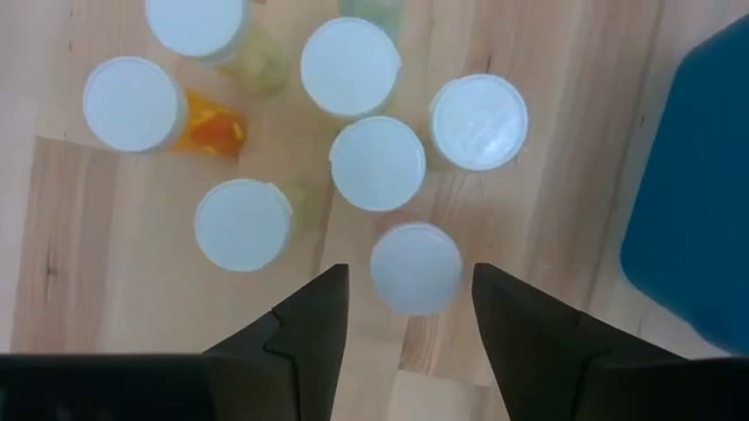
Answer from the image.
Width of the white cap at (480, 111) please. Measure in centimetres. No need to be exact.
3 cm
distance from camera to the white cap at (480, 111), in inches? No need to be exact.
4 in
